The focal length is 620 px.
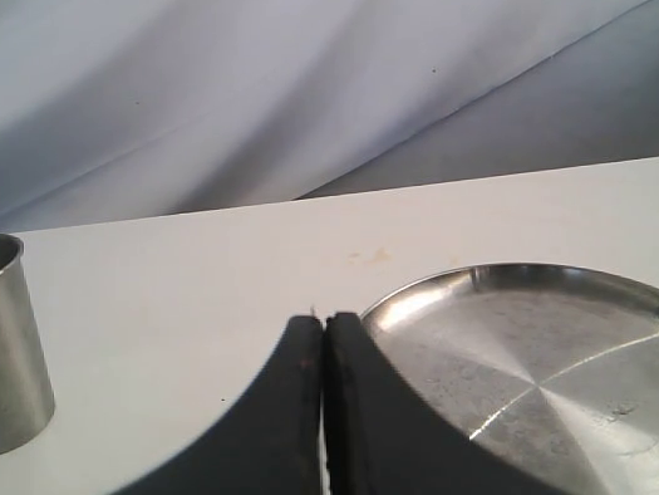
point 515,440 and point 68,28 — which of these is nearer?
point 515,440

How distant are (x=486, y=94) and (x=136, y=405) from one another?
0.684m

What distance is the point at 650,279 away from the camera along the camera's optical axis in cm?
49.9

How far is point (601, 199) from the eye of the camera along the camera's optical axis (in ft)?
2.042

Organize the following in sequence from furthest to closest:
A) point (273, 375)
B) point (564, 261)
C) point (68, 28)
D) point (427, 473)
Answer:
point (68, 28) > point (564, 261) > point (273, 375) > point (427, 473)

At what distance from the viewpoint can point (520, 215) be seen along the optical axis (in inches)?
24.08

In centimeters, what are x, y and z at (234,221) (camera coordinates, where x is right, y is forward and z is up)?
(-10.4, 66.8, 2.8)

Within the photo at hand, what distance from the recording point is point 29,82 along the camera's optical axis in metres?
0.715

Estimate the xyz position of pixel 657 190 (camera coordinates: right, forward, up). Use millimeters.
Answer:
(326, 626, 57)

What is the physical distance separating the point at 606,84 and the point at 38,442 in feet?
2.852

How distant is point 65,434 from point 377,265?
0.280m

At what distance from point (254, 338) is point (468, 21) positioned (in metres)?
0.575

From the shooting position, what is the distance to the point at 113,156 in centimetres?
80.4

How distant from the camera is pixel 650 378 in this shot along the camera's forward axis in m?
0.378

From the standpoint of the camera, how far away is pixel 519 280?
1.515 ft

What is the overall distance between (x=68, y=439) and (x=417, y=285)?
256 millimetres

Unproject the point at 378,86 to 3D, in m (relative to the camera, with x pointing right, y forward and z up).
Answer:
(0.068, 0.855, 0.225)

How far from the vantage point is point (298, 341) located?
0.105 m

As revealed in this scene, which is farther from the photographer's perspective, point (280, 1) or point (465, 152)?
point (465, 152)

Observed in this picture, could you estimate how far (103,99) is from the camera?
2.476 ft

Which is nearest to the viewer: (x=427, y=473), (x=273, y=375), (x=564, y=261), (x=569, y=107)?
(x=427, y=473)

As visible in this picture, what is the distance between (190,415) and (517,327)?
0.227m
